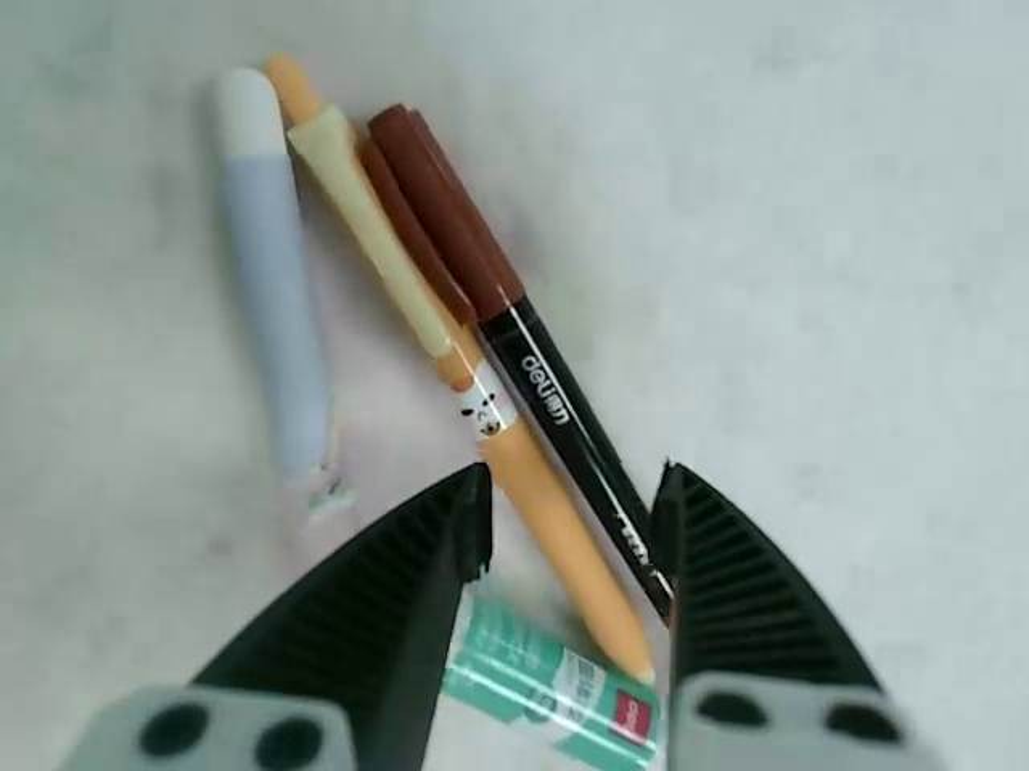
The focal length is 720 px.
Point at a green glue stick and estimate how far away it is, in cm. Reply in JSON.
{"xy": [512, 670], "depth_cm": 16.3}
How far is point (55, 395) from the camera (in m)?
0.14
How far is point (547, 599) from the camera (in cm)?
17.4
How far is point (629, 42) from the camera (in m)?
0.15
